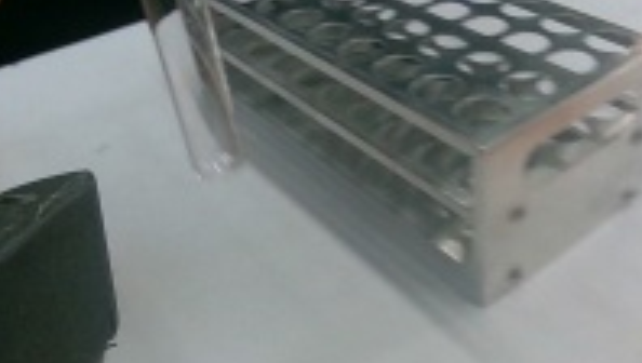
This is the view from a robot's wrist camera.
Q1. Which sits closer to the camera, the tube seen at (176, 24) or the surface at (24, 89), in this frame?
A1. The tube seen at (176, 24)

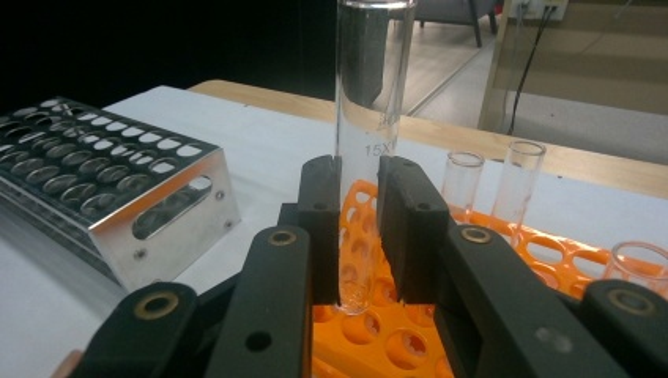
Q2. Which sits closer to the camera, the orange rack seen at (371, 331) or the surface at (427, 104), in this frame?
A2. The orange rack seen at (371, 331)

